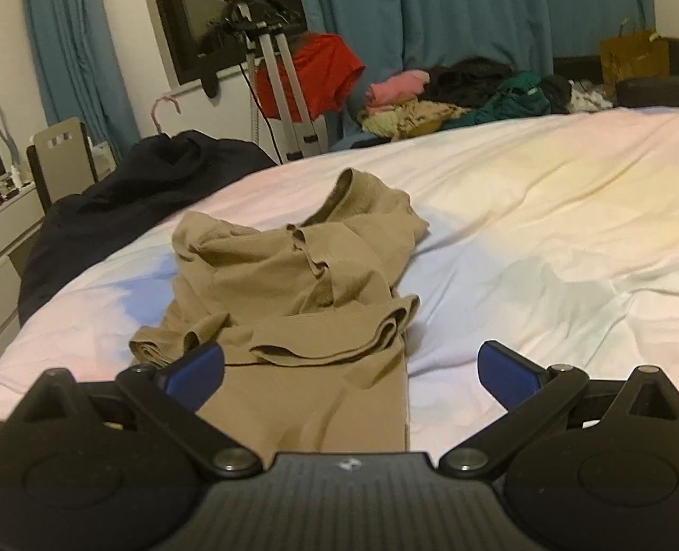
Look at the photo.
What depth does the camera see pixel [353, 70] at?
a) 114 cm b) 217 cm
-> a
How much is the distance from pixel [437, 357] to pixel [333, 88]?
a) 217 cm b) 31 cm c) 59 cm d) 113 cm
-> d
From the camera, how far is pixel [437, 357]?
a) 57 cm b) 27 cm
-> b
Tell me how much more distant pixel [162, 35] is than pixel [26, 269].
a) 67 cm b) 44 cm c) 102 cm
-> c
Can you tell how far pixel [333, 88] is from the camera?
a) 214 cm b) 119 cm
-> b
